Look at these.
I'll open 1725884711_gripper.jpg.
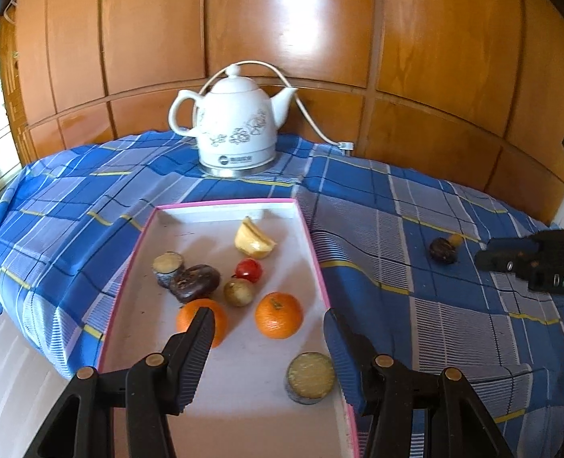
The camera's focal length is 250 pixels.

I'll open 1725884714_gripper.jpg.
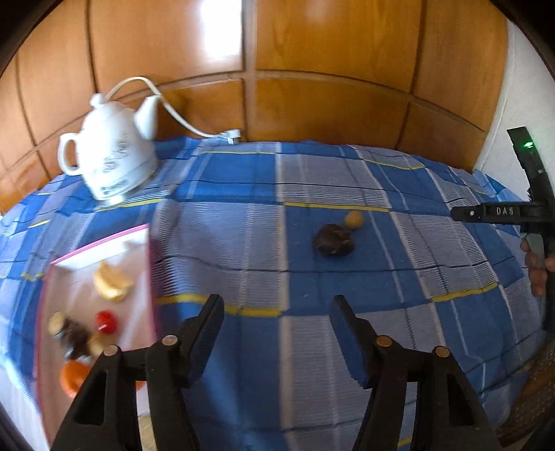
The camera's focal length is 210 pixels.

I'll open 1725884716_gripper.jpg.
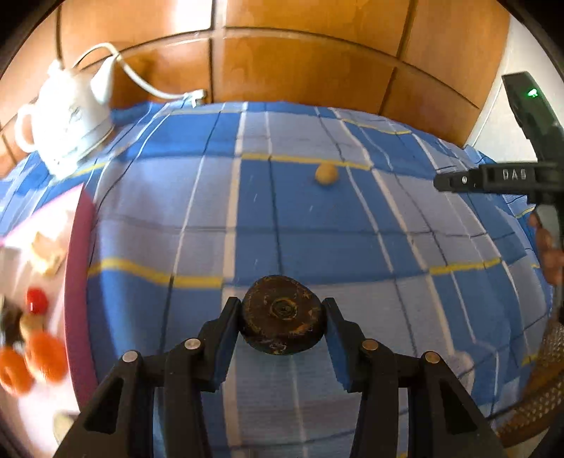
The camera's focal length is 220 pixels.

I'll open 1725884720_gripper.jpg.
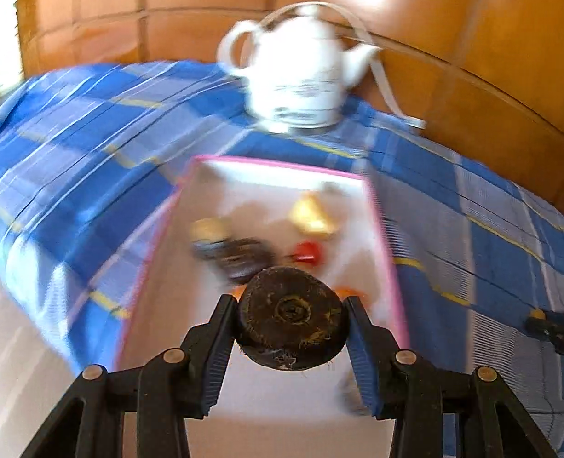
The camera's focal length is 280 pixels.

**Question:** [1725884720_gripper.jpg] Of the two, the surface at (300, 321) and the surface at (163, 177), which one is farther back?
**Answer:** the surface at (163, 177)

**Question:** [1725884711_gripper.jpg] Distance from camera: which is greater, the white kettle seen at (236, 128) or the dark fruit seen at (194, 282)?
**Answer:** I think the white kettle.

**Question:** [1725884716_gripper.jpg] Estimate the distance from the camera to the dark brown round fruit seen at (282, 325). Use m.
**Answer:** 0.097 meters from the camera.

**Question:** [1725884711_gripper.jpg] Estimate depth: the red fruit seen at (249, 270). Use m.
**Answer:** 0.232 meters.

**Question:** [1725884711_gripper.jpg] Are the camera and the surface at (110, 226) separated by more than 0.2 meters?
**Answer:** Yes.

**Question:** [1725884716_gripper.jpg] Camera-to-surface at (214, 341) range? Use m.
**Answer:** Depth: 0.075 meters.

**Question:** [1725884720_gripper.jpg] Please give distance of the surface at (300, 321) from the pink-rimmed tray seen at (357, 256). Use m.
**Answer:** It comes to 0.170 meters.

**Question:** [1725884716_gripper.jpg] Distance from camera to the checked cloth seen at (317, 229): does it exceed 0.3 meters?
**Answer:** No.

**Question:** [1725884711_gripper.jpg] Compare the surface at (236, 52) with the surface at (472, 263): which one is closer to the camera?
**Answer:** I'd say the surface at (472, 263).

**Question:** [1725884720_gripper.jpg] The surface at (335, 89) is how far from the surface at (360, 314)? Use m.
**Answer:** The distance is about 0.365 meters.

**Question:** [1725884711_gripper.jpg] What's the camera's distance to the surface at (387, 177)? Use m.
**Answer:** The surface at (387, 177) sits about 0.472 meters away.

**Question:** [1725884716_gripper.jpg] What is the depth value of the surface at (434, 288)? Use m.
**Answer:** That's 0.160 meters.

